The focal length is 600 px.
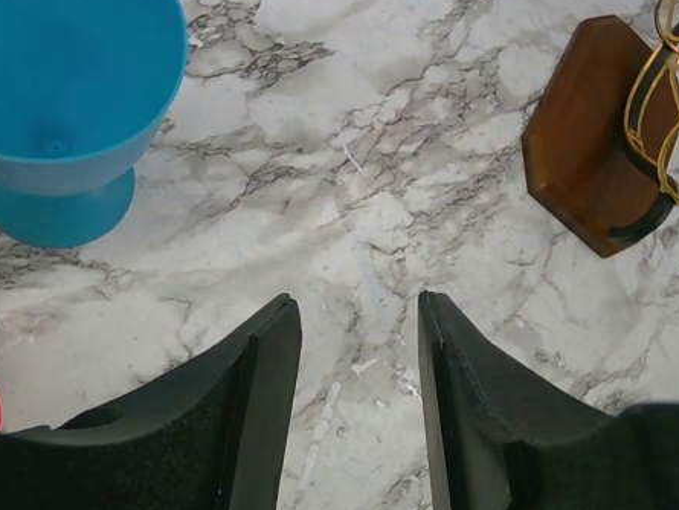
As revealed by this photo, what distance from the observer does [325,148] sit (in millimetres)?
387

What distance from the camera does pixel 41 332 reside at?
30.8 cm

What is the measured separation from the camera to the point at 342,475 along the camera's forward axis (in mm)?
355

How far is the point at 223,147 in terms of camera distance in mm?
361

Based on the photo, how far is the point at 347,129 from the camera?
39.6 cm

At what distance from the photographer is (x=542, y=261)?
1.458 feet

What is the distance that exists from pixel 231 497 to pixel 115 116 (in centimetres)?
21.0

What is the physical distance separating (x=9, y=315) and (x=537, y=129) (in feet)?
1.22

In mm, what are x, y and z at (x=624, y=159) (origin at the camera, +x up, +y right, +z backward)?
(80, 240, -482)

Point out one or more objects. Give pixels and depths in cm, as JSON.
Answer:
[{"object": "blue cup", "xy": [38, 40], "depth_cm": 23.5}]

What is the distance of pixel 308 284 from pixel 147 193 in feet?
0.35

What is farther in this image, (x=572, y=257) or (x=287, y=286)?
(x=572, y=257)

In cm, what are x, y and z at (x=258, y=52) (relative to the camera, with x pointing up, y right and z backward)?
(12.9, -5.1, -38.0)

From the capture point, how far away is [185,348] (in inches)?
13.11

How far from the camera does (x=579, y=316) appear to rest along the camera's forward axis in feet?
1.47

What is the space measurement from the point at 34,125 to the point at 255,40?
16.2 cm

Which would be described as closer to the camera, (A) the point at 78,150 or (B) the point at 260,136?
(A) the point at 78,150

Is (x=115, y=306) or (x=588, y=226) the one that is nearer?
(x=115, y=306)
